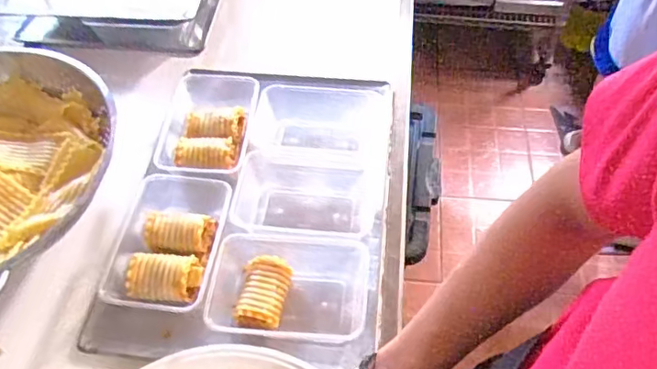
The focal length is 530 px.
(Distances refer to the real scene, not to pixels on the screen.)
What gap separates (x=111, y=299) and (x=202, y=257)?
0.116m

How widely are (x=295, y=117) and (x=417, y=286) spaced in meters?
0.911

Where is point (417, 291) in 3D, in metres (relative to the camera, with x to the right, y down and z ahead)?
(0.257, 0.311, 1.527)

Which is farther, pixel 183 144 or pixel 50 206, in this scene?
pixel 183 144

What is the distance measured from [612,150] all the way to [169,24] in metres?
0.703

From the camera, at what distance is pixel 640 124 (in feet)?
1.057

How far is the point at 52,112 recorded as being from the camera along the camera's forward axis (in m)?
0.721

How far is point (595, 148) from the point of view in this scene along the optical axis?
36.5 centimetres

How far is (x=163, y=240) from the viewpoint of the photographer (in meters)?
0.645

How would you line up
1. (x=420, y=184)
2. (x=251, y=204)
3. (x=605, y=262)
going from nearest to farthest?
(x=605, y=262) → (x=251, y=204) → (x=420, y=184)

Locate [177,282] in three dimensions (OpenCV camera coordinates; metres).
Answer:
(-0.175, 0.113, 0.615)

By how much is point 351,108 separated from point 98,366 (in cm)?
46.4

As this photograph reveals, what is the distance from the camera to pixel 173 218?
0.646m

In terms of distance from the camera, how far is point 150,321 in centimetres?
61.6

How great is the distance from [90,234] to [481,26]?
5.244 feet

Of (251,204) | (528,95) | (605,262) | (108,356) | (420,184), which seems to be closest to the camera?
(605,262)

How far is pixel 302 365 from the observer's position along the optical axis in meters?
0.559

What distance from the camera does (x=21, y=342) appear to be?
0.618 metres

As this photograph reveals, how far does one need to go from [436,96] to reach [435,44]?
211 mm

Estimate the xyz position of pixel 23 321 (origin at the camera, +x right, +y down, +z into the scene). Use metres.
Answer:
(-0.359, 0.162, 0.630)

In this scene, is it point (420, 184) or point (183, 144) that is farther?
point (420, 184)

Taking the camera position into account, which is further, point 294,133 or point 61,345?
point 294,133

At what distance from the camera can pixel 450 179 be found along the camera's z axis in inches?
69.17
